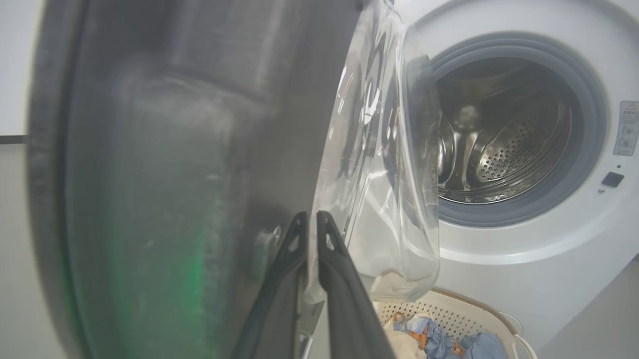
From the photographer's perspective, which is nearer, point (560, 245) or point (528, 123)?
point (560, 245)

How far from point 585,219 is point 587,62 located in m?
0.249

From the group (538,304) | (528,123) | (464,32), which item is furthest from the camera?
(528,123)

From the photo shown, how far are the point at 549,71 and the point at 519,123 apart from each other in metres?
0.342

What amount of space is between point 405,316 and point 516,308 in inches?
8.64

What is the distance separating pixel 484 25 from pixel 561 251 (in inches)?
15.57

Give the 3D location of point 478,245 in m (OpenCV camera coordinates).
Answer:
(0.316, 0.142, 0.480)

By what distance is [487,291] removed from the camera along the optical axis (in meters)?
0.489

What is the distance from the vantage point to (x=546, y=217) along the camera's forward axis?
0.410 meters

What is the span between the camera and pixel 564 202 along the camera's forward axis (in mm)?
390

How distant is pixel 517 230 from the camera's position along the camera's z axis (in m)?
0.438

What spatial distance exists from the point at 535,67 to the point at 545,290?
401mm

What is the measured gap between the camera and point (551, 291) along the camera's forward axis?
0.434 meters

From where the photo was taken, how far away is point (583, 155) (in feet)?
1.155

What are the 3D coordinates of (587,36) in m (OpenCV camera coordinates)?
(0.357, -0.181, 0.301)

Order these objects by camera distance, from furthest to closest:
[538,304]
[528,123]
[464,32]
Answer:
[528,123] → [538,304] → [464,32]

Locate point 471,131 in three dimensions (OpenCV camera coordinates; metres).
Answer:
(0.433, -0.118, 0.686)

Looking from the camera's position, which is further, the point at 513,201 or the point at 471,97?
the point at 471,97

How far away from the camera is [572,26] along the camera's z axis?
0.304 metres

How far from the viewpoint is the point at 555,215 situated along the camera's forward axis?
40.2 cm

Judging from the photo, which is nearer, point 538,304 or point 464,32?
point 464,32

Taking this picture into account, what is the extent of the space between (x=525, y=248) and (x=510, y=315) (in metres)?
0.162

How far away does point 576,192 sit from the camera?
0.378 m
